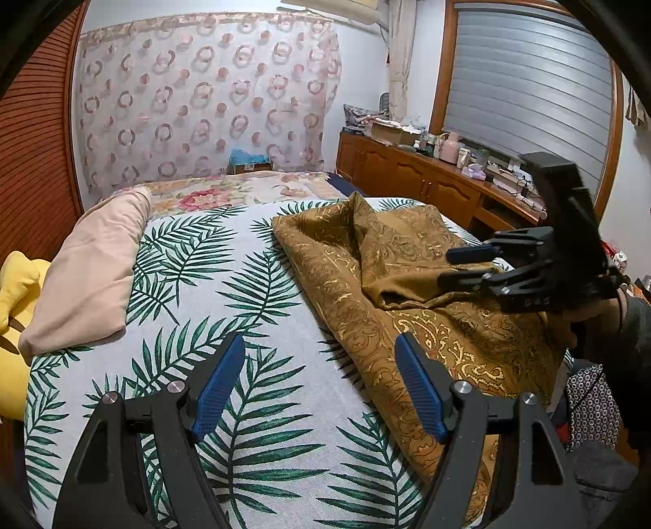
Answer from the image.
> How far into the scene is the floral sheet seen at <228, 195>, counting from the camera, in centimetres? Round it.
approximately 110 cm
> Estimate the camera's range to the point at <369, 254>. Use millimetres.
approximately 271 mm
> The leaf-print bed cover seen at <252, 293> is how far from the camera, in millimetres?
approximately 234 mm
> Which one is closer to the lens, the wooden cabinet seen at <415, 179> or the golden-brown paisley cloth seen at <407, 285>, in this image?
the golden-brown paisley cloth
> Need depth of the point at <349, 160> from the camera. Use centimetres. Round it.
approximately 220 cm
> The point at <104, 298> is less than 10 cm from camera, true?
no
